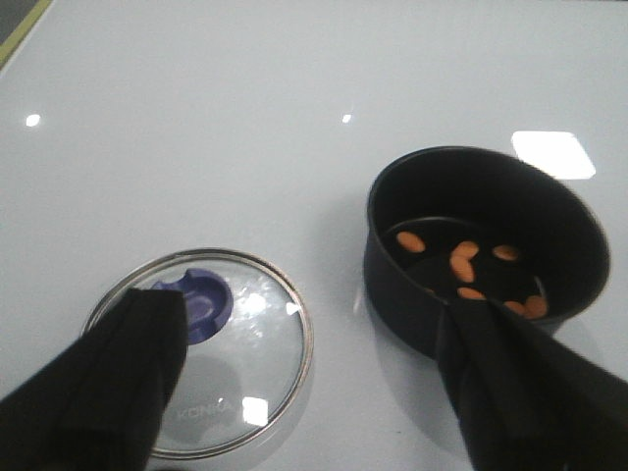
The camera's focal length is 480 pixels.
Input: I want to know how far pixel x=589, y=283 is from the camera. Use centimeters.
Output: 32.8 centimeters.
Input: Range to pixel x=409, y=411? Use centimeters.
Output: Depth: 34.3 centimeters.
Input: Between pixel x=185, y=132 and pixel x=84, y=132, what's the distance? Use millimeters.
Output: About 109 millimeters, straight-line.
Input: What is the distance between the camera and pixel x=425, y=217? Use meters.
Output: Somewhere near 0.455 meters.
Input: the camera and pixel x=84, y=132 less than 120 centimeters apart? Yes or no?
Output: Yes.
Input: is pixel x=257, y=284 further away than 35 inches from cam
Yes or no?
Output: No.
